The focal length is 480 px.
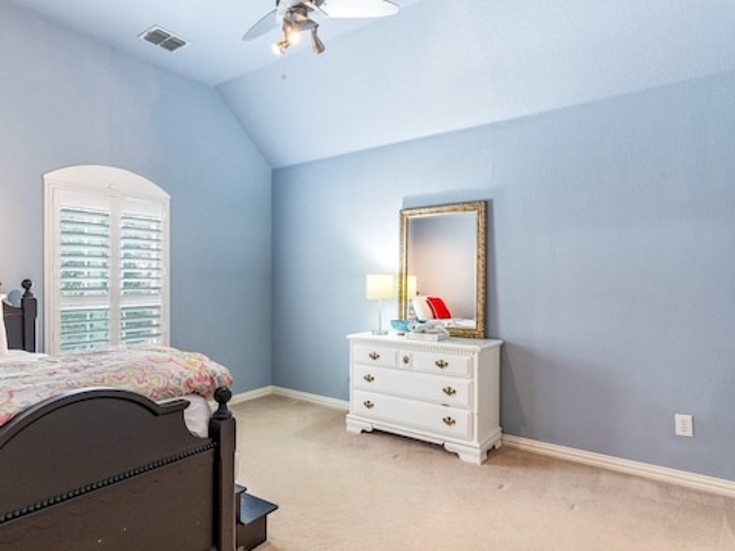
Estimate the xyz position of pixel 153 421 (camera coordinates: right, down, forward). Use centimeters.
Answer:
(-77, 52, 167)

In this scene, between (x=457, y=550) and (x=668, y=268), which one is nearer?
(x=457, y=550)

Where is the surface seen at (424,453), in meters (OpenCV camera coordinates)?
(0.41, 1.28, 3.44)

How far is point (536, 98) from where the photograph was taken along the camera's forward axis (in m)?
3.46

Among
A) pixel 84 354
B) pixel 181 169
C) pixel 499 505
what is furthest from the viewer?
pixel 181 169

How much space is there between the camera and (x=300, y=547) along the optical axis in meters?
2.25

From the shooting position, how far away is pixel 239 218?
4.74m

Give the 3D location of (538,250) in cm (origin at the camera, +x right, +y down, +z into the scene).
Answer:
(124, -18, 356)

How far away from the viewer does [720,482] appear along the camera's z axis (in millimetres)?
2947

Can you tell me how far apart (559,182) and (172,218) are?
3.16 m

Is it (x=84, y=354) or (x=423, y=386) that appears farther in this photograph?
(x=423, y=386)

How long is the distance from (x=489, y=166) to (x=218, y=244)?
257 centimetres

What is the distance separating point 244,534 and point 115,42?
3.63 meters

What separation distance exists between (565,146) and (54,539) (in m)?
3.55

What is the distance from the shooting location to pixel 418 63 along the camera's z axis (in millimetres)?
3538

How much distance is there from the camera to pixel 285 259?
503 cm

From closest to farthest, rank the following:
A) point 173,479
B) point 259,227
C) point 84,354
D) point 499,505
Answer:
point 173,479, point 84,354, point 499,505, point 259,227

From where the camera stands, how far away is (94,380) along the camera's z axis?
1617 millimetres

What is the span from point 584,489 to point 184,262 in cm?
351

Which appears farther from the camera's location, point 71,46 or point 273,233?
point 273,233

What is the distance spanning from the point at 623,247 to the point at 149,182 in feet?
11.9

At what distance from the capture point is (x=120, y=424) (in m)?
1.57

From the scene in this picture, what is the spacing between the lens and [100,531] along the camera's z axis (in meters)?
1.48
